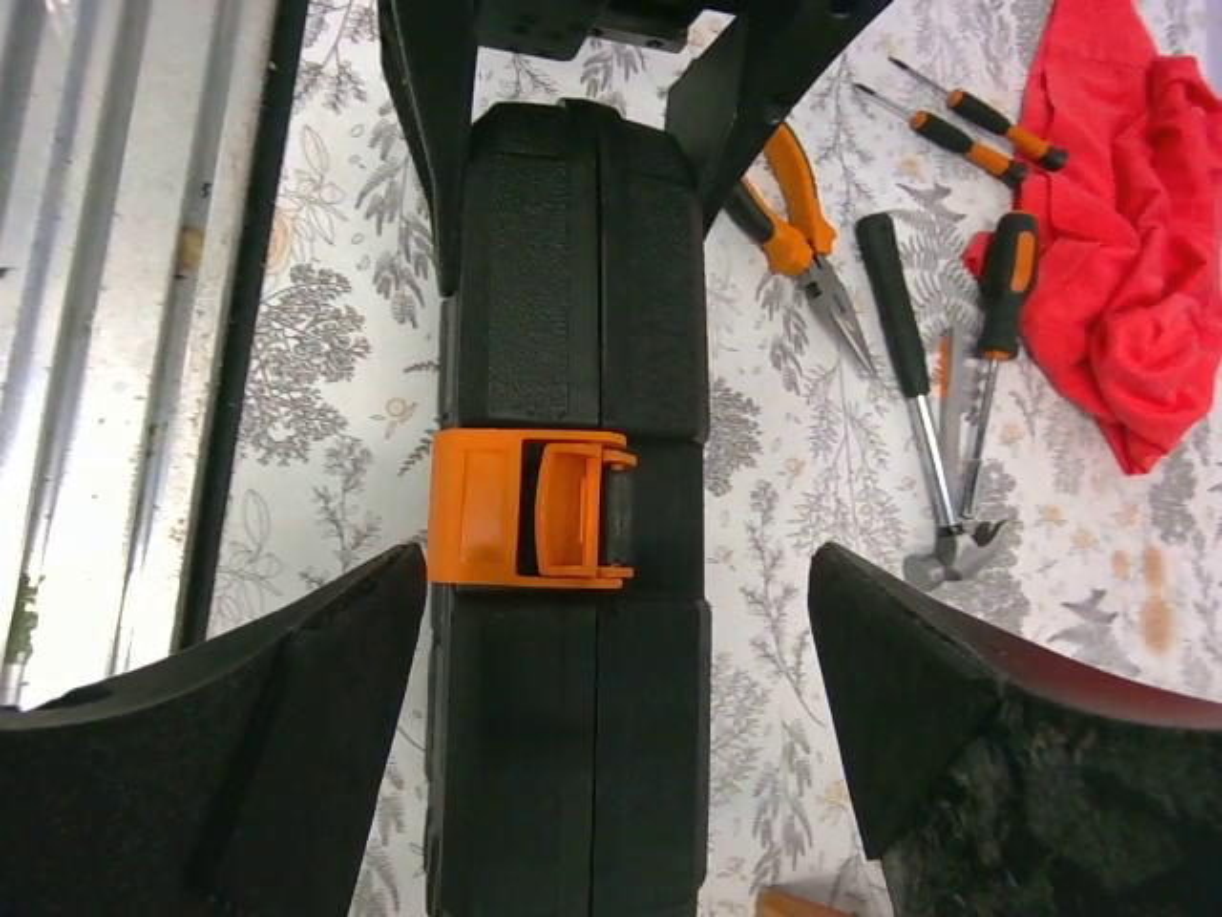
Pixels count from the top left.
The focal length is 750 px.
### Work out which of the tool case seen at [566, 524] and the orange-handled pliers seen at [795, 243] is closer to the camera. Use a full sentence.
When the tool case seen at [566, 524] and the orange-handled pliers seen at [795, 243] are compared by distance to the camera, the closer is the tool case.

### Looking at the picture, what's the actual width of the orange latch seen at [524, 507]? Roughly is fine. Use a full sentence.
The orange latch seen at [524, 507] is roughly 47 millimeters across.

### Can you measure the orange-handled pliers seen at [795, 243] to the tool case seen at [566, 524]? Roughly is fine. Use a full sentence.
A string stretched from the orange-handled pliers seen at [795, 243] to the tool case seen at [566, 524] would measure 266 millimeters.

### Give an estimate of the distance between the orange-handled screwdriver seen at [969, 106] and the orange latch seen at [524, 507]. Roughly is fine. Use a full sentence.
distance from the orange-handled screwdriver seen at [969, 106] to the orange latch seen at [524, 507] is roughly 456 millimeters

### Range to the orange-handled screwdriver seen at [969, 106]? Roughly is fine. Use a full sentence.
The orange-handled screwdriver seen at [969, 106] appears at a camera distance of 475 millimeters.

